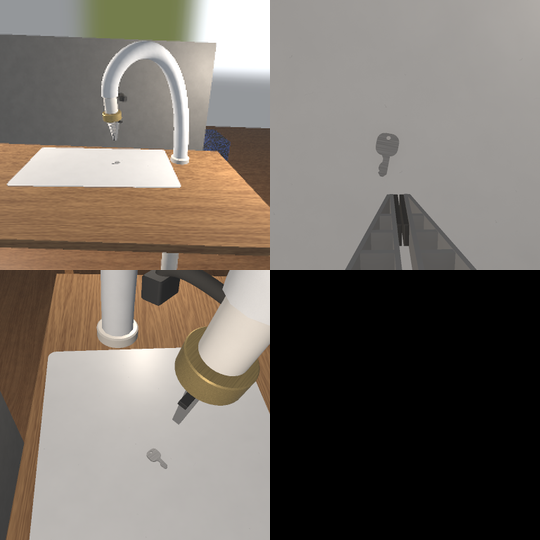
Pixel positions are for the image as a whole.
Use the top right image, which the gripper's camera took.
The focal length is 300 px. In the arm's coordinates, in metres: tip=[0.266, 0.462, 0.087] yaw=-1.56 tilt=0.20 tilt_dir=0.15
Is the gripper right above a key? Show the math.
Key: at (386, 150)
Spot straight below the gripper: (394, 168)
Gap right in the image ~ -0.007 m
Gap up in the image ~ 0.017 m
Image right, in the arm's axes = (cos(yaw), sin(yaw)) = (cos(-1.56), sin(-1.56)) = (0.011, -1.000)
Image up, in the arm's axes = (-sin(yaw), cos(yaw)) = (1.000, 0.011)
Move = gap right * image right + gap up * image up = -0.007 * (0.011, -1.000) + 0.017 * (1.000, 0.011) = (0.017, 0.007) m
New position = tip + move = (0.266, 0.462) + (0.017, 0.007) = (0.283, 0.469) m
Length of the move = sqrt(0.017**2 + 0.007**2) = 0.018 m
Lined up (within 0.02 m)? 0.018 < 0.02, so yes
